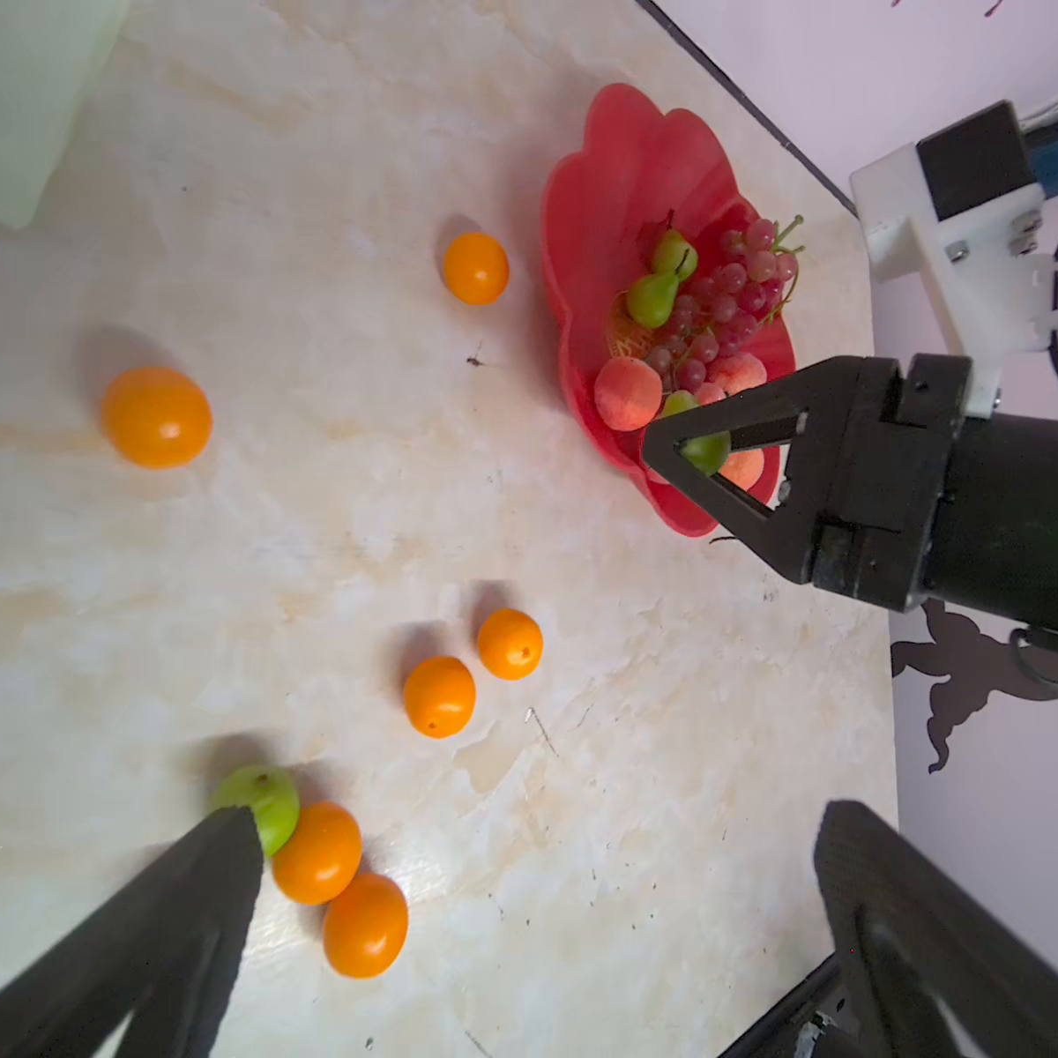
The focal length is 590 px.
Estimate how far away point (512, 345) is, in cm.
33.2
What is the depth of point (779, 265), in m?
0.41
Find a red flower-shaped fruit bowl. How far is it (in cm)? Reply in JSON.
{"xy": [651, 167], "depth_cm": 37.9}
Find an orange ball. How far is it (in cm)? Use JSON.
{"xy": [368, 912], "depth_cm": 23.1}
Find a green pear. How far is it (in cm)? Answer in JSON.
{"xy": [257, 787], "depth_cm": 21.0}
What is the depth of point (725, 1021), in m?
0.41
